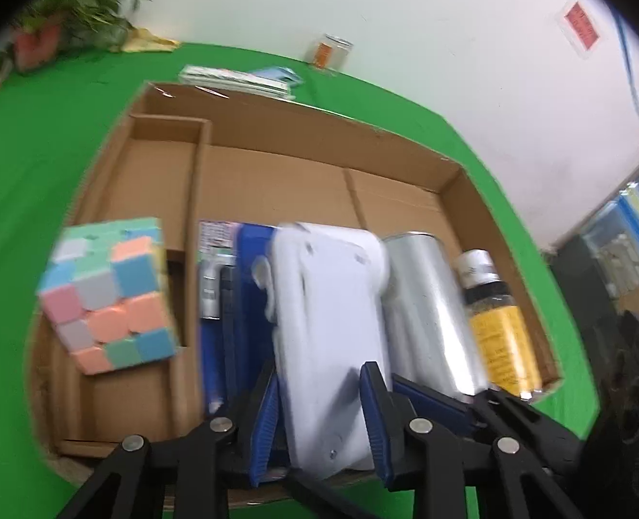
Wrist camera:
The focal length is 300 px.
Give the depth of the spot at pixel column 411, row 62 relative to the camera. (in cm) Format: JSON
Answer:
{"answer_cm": 73.6}
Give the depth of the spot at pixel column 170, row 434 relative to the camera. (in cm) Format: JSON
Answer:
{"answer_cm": 12.6}
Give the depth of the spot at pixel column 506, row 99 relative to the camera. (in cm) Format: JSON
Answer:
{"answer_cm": 84.2}
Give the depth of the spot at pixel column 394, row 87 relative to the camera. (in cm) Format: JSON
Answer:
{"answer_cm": 80.9}
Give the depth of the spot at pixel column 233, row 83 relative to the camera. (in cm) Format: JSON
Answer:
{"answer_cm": 39.0}
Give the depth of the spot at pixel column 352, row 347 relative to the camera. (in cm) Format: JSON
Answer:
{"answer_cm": 13.5}
